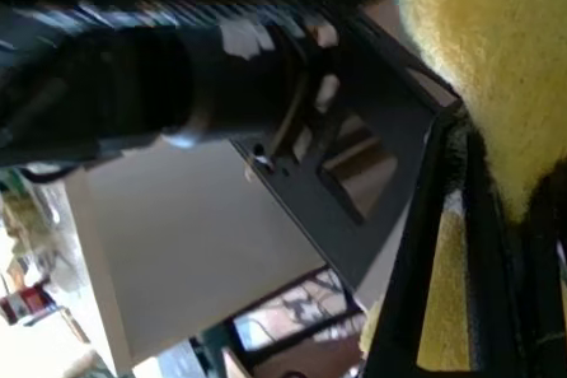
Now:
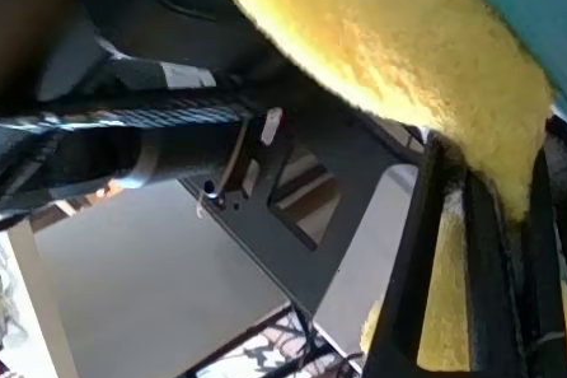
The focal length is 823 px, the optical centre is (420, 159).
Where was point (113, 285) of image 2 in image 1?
[159, 228]
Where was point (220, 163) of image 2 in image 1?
[272, 127]
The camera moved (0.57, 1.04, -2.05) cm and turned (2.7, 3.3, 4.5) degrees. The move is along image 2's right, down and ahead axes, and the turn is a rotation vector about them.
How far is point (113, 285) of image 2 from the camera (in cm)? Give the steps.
In image 1: (159, 228)
Lens distortion: small
Without the rotation = (159, 228) rotated by (-2.7, -3.3, -4.5) degrees = (112, 292)
Parallax in y = 292 - 285 = 7 px, too small to triangulate
Estimated depth ≈ 188.6 cm
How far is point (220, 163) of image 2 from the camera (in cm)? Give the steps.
In image 1: (272, 127)
Lens distortion: small
Without the rotation = (272, 127) rotated by (-2.7, -3.3, -4.5) degrees = (222, 179)
Parallax in y = 179 - 163 = 16 px
Pixels from centre = 179 - 159 = 20 px
Depth = (focal length * move down - pixels from centre * move ahead) / parallax = (823 * 1.04 - 20 * (-2.05)) / 16 = (855.92 - (-41)) / 16 = 896.92 / 16 = 56.1 cm
